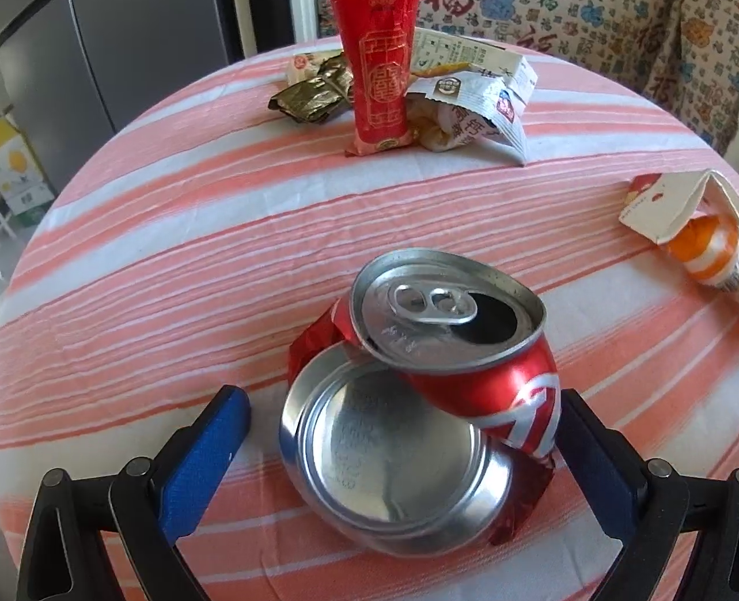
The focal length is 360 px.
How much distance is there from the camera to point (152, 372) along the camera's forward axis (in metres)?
0.119

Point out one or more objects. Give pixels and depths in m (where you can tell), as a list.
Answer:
- crushed red can [424,405]
- striped table [171,255]: 0.152 m

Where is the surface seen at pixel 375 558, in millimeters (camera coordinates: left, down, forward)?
(0, 75, 85)

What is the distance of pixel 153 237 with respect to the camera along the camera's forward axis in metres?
0.160

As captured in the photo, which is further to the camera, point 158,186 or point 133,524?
point 158,186

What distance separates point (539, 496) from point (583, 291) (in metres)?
0.088

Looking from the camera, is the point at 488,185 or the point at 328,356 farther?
the point at 488,185

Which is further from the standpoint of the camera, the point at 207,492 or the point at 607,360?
the point at 607,360

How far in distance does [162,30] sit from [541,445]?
1.062 m

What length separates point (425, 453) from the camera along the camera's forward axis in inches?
3.38

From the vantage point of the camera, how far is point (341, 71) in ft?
0.677

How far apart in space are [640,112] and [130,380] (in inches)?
17.89

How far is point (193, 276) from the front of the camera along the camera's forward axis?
0.144 meters

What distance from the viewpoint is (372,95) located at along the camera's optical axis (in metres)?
0.143

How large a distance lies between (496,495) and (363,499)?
0.115 ft

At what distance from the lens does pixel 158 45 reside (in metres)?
0.635

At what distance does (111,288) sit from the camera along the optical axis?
14.3cm

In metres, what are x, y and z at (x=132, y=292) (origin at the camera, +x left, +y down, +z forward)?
(0.110, -0.003, 0.141)
